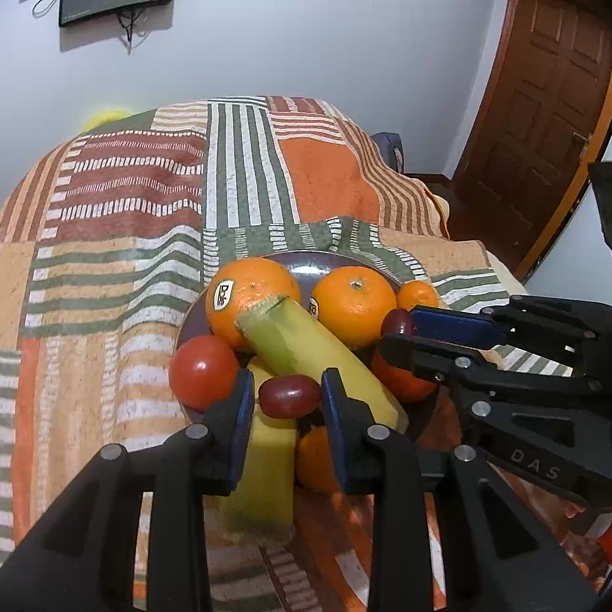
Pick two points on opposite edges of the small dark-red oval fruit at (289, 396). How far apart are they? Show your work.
Actual span: about 1.9 cm
Edge pixels: (289, 374), (289, 418)
Span in pixels = 418 - 374 = 44 px
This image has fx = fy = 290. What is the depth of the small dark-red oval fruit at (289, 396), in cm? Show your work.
Distance from the camera = focal length * actual span / span in pixels = 290 * 1.9 / 44 = 12.5 cm
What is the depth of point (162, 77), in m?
0.730
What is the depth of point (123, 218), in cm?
25.0
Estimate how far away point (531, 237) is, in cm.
132.5
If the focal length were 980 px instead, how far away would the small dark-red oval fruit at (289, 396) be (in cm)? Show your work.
Distance from the camera = focal length * actual span / span in pixels = 980 * 1.9 / 44 = 42.3 cm
